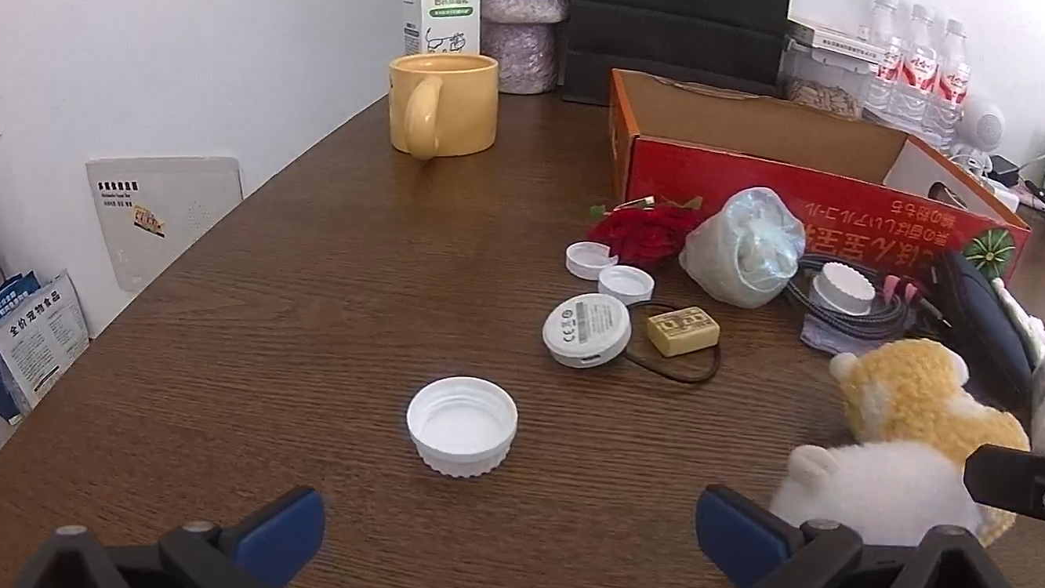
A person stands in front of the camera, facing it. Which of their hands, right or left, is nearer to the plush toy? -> left
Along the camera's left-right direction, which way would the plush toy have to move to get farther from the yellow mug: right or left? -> right
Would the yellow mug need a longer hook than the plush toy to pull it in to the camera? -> yes
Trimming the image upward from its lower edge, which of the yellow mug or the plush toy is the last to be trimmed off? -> the yellow mug
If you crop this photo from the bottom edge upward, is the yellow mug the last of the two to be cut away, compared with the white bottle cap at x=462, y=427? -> yes
